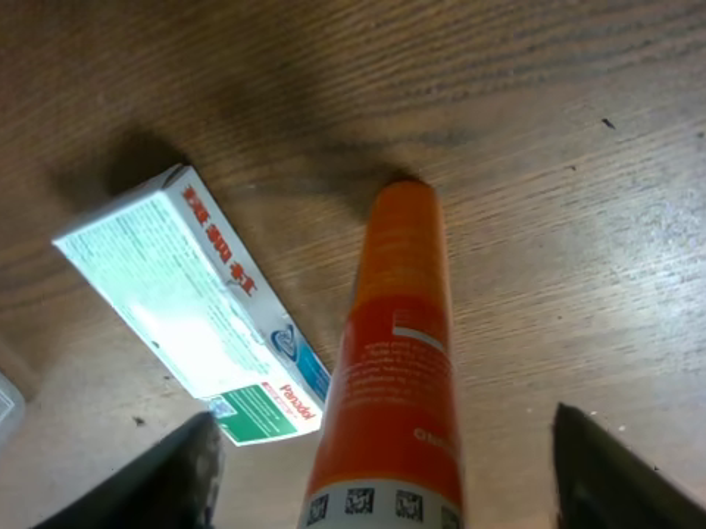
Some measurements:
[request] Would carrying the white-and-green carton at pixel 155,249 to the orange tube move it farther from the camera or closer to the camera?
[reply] closer
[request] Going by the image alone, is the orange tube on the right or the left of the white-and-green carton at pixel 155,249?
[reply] right
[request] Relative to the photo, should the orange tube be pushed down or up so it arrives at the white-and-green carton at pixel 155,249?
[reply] up
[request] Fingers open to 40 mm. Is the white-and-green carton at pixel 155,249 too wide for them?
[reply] yes
